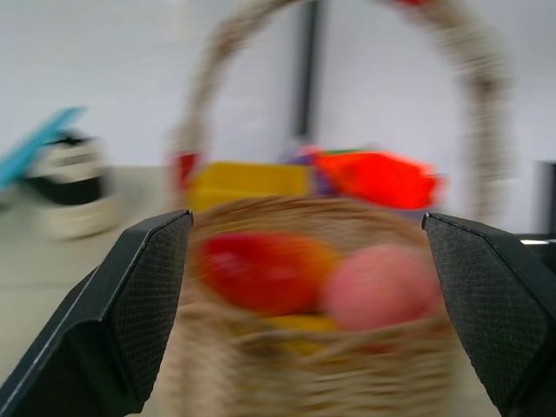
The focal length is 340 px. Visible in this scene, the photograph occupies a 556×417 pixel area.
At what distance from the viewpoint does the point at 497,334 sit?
6.9 centimetres

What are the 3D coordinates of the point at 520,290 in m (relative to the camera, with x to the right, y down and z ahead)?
(0.046, 0.015, 0.062)

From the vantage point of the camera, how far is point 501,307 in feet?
0.222

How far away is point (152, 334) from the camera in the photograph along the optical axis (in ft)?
0.238

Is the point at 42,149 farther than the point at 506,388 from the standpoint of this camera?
Yes

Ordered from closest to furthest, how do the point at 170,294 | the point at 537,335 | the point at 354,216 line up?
1. the point at 537,335
2. the point at 170,294
3. the point at 354,216

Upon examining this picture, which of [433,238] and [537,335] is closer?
[537,335]

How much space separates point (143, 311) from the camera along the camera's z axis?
69 millimetres

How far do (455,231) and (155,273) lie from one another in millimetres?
73

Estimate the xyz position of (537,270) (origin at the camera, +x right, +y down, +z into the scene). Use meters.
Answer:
(0.051, 0.012, 0.065)

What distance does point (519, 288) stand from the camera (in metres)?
0.063

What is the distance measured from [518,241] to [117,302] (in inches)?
3.21

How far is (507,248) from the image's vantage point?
0.071m

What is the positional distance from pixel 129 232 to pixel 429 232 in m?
0.082

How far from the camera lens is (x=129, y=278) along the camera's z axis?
64 millimetres

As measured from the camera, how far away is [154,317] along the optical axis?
74 millimetres

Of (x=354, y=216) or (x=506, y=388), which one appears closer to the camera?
(x=506, y=388)

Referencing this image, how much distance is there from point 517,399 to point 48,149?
458 mm

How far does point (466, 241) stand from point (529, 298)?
0.023m

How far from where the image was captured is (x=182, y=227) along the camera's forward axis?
94 mm

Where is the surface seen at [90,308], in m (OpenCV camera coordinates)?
(-0.031, 0.017, 0.058)

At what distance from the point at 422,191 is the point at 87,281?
16.92 inches

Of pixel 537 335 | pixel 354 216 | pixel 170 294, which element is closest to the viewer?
pixel 537 335
